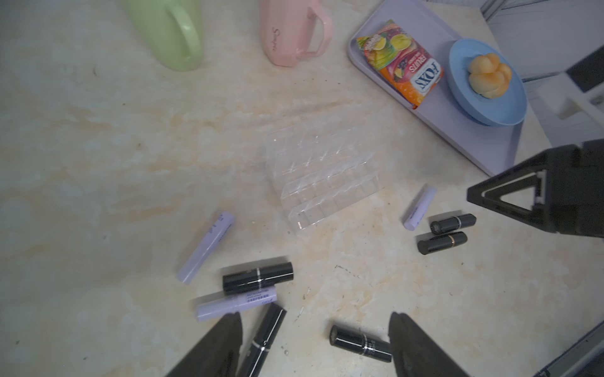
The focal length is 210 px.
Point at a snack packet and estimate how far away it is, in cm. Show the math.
Pixel: (397, 57)
Edges: (375, 34), (430, 89)
Apparent span = sqrt((430 - 375)^2 + (89 - 34)^2) = 78 px
Real span: about 12.8 cm
Distance from the camera = focal length * real span / apparent span = 210 * 12.8 / 78 = 34.5 cm
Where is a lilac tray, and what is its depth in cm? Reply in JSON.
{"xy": [487, 144], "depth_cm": 40.6}
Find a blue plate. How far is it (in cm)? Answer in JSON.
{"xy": [500, 112], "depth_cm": 42.3}
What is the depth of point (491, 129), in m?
0.422
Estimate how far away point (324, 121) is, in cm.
32.2
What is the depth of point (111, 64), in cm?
26.0
